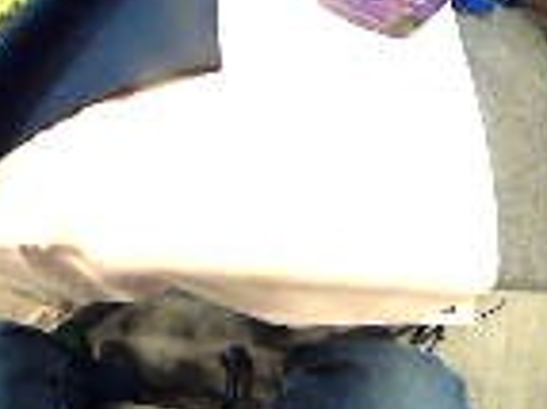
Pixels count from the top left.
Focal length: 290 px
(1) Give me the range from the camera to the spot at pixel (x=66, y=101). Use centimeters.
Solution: about 17.2 cm
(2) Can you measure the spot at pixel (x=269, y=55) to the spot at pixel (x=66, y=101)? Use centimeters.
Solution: about 13.5 cm
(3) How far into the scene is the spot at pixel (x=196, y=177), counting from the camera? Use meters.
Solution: about 0.152 m
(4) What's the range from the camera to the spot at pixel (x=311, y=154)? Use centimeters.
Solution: about 15.3 cm
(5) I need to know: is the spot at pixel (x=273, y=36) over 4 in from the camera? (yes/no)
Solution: yes
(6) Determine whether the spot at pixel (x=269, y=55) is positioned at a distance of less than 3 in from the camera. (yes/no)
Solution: no
